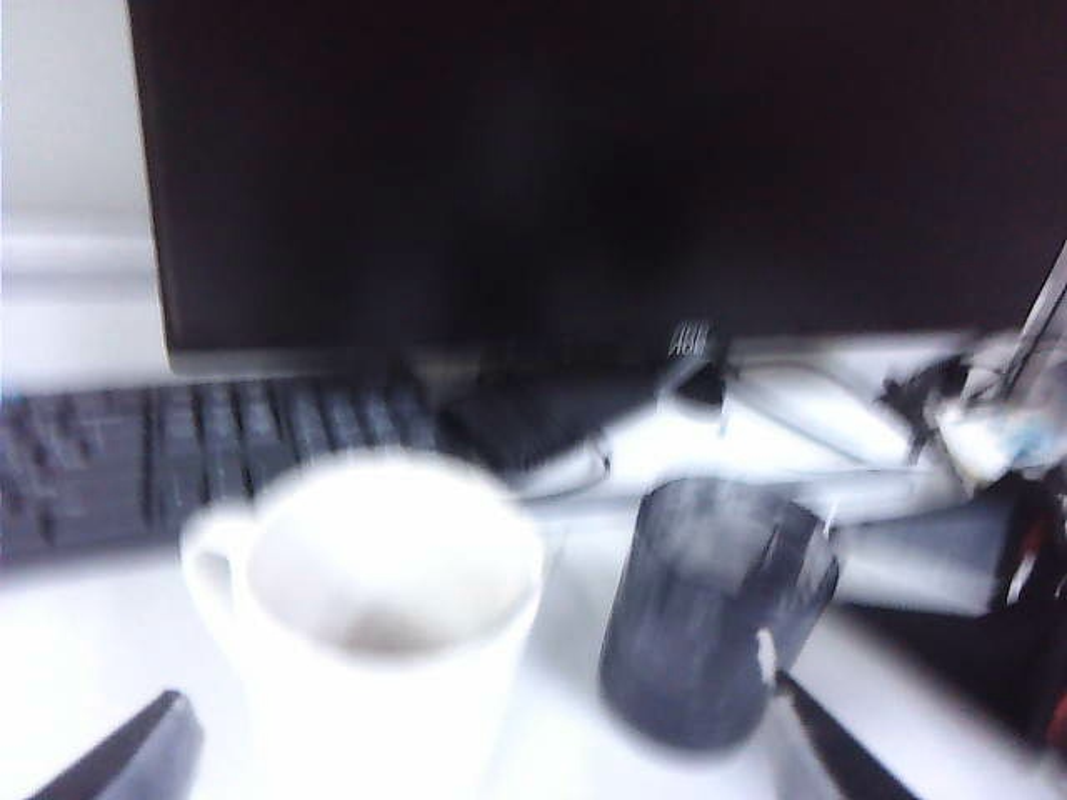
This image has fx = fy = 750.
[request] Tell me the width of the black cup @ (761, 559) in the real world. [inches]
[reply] 2.7
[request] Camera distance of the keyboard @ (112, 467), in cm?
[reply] 37.0
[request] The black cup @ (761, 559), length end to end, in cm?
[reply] 10.8
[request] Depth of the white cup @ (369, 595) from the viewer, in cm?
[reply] 26.3
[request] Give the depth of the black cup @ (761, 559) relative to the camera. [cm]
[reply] 30.2
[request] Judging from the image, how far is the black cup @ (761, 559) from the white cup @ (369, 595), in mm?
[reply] 152
